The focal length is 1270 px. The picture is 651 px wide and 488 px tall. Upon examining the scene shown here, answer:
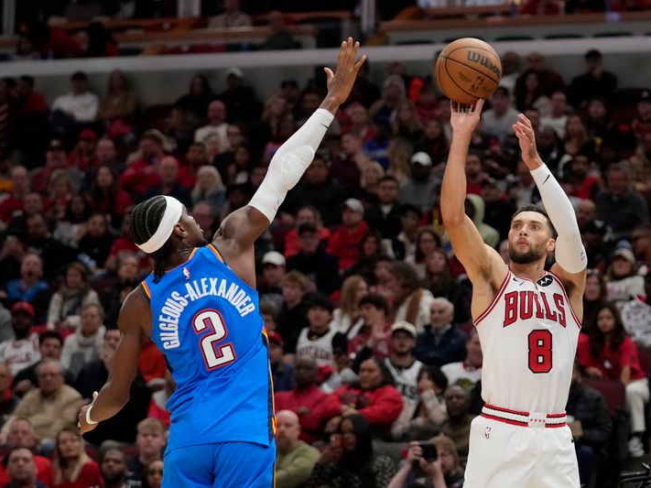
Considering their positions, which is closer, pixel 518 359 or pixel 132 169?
pixel 518 359

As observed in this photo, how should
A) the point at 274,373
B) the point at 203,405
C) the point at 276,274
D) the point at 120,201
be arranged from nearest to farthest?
the point at 203,405 < the point at 274,373 < the point at 276,274 < the point at 120,201

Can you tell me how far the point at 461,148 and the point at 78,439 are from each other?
550cm

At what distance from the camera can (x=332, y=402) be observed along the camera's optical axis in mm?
11064

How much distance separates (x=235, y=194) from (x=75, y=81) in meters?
5.30

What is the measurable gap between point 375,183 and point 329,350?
3560 mm

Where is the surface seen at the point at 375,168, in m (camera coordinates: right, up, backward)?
(0.62, 0.92, -15.56)

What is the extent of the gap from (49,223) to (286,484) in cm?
772

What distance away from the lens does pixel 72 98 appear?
20.1m

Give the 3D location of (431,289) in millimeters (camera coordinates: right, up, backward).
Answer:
(1099, -474, -13108)

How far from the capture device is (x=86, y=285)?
48.0 ft

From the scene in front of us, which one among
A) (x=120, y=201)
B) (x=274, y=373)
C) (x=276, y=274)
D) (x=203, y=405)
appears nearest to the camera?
(x=203, y=405)

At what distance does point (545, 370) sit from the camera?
667 centimetres

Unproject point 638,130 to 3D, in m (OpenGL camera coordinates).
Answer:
(3.92, 1.42, -15.91)

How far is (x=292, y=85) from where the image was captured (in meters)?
18.4

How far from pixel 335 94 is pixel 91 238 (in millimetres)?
10119

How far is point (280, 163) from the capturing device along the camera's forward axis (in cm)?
638

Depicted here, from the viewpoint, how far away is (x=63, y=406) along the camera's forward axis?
1224cm

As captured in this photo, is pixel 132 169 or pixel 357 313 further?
pixel 132 169

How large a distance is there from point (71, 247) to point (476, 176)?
523 centimetres

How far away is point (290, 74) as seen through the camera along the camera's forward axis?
1982 centimetres

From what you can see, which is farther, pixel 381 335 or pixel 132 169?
pixel 132 169

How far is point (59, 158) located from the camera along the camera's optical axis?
18626mm
